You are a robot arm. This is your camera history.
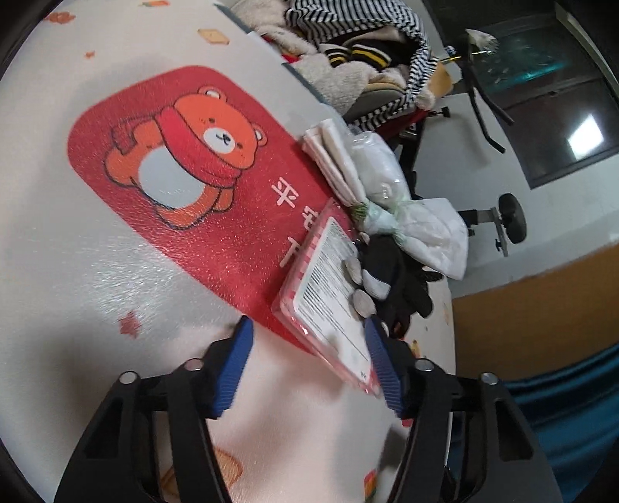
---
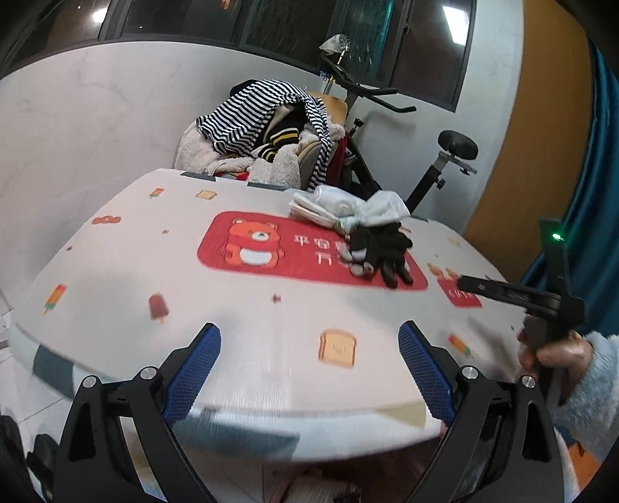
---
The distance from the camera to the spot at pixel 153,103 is 663 millimeters.
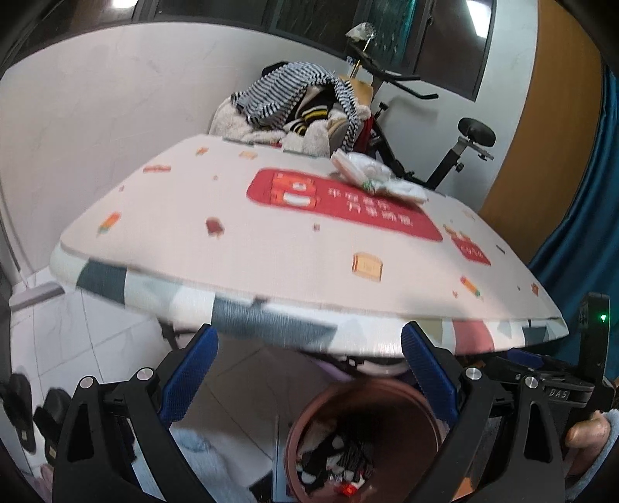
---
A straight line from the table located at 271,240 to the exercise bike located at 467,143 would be 1108 millimeters long.
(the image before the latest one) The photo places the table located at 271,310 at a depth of 263 millimeters.
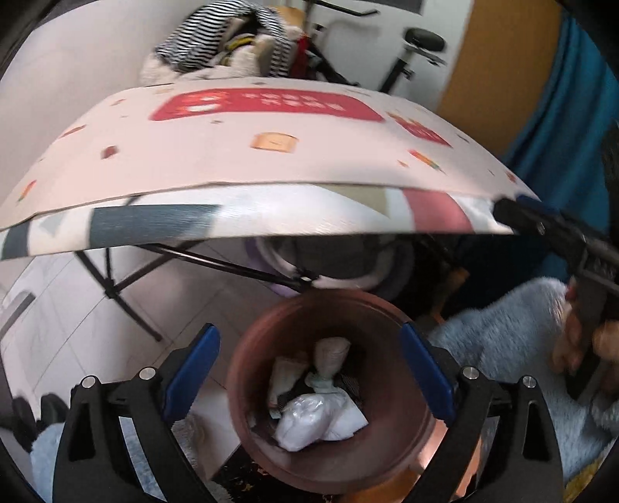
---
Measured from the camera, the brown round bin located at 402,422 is 272 millimeters away.
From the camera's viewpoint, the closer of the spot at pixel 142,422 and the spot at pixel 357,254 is the spot at pixel 142,422.
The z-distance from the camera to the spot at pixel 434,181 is 223 millimeters.
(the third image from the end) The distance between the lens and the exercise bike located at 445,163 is 901 millimeters.
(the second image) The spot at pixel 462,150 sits 797 millimeters from the camera.
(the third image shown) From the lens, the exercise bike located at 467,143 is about 847 millimeters away.
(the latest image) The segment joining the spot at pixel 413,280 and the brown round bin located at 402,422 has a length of 414 millimeters.
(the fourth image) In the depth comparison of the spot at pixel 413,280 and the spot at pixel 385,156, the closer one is the spot at pixel 385,156.
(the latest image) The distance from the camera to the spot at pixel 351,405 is 352 millimeters.
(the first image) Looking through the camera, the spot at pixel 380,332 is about 101 millimeters away.
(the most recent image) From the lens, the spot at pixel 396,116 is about 380 millimeters away.
